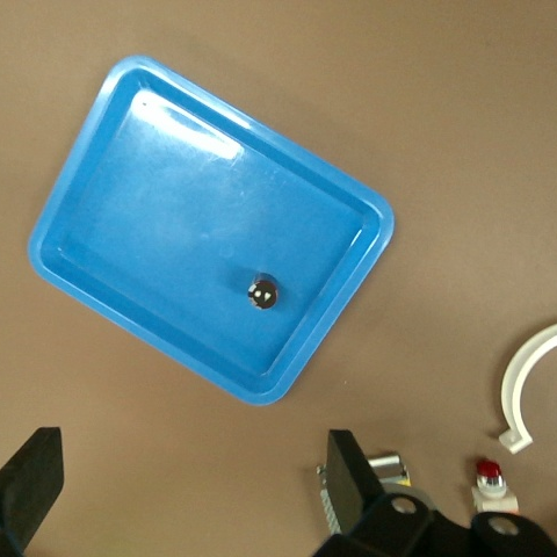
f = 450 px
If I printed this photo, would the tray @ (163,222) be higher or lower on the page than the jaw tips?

higher

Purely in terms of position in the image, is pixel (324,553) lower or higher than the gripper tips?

lower

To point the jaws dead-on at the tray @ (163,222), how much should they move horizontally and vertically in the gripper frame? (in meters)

left 0.058 meters / up 0.101 meters

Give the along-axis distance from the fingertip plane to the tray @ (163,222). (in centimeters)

35.2 centimeters

